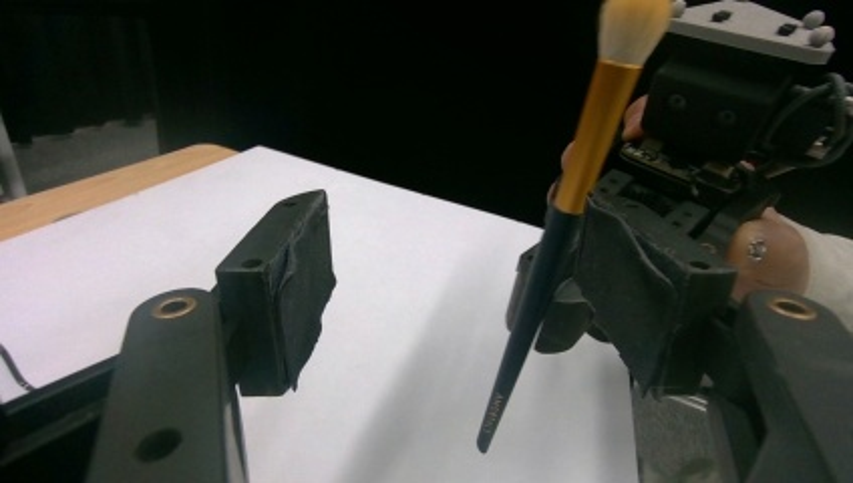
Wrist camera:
1. How far do you reckon the gold ferrule located at column 614, row 75 is from the makeup brush located at column 632, row 19? I need it in meters. Digits only.
0.010
2. how long is the gold ferrule located at column 614, row 75
I need it in meters. Digits only.
0.032
3. The gold ferrule located at column 614, row 75 — depth? I need it in meters. Digits only.
0.086
